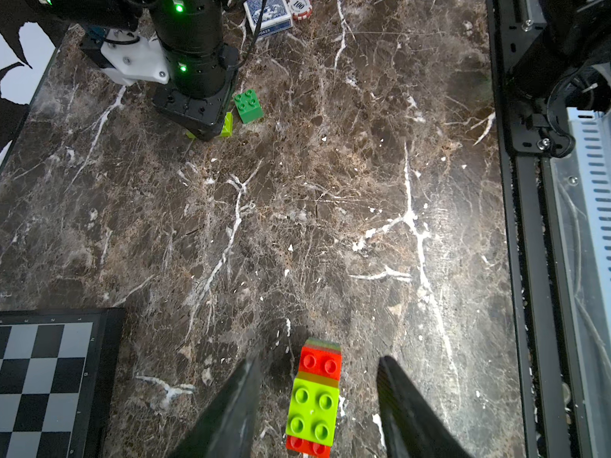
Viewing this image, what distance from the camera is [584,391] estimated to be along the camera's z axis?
25.3 cm

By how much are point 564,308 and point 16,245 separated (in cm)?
68.1

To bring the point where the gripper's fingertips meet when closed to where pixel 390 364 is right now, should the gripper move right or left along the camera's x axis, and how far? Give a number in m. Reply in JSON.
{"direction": "right", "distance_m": 0.026}

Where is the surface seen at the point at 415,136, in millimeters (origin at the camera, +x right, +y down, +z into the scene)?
(150, -119, 342)

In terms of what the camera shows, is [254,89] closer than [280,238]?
No

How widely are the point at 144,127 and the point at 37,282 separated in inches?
9.31

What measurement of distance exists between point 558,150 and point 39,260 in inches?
26.69

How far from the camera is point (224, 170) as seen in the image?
358 millimetres

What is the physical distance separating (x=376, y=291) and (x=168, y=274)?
0.838 ft

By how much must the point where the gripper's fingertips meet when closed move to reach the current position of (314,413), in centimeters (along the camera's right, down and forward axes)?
(0.3, 6.7, 7.7)

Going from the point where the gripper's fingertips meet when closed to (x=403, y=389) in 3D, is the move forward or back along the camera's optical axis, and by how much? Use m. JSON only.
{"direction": "back", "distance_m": 0.021}

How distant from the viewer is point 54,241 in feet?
1.167

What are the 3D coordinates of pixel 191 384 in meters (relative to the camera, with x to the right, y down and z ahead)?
(-0.126, 0.162, 0.294)

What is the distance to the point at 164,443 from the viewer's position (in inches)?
11.12

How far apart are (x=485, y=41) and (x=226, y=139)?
409mm

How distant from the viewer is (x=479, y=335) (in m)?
0.276

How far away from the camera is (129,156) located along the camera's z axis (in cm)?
37.8

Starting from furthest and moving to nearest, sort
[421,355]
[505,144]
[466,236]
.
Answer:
1. [505,144]
2. [466,236]
3. [421,355]

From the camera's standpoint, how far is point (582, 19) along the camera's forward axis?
22.6 centimetres

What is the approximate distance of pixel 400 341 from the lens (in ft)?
0.927

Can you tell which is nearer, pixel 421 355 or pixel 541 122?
pixel 421 355

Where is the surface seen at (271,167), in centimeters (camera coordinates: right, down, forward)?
(-4.6, -8.0, 35.2)

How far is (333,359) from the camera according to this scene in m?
0.195

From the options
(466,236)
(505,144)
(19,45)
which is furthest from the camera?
(19,45)

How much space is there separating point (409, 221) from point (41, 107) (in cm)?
58.7

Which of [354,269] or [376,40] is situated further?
[376,40]

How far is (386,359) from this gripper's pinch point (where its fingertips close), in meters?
0.027
